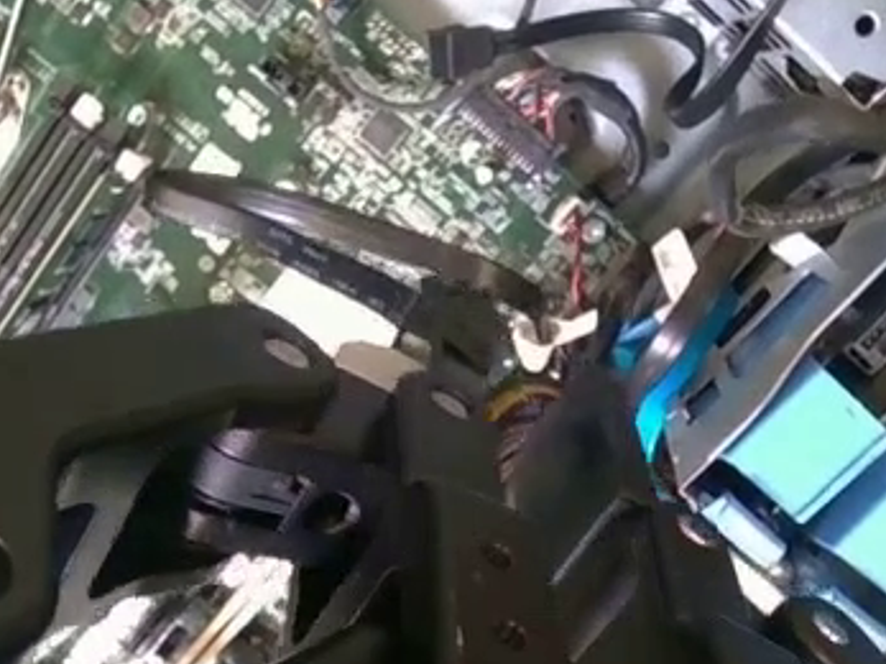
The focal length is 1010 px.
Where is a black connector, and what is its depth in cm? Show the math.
Position in the image: (463, 49)
Opposite edges: (431, 56), (499, 48)
Size in the image = √((499 − 431)² + (56 − 48)²) = 68 px
Real size ≈ 2.0 cm
Distance from the camera = focal length × real size / size in the image = 1010 × 2.0 / 68 = 29.7 cm
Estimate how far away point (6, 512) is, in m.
0.071
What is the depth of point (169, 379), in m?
0.093
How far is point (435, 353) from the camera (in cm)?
13.5
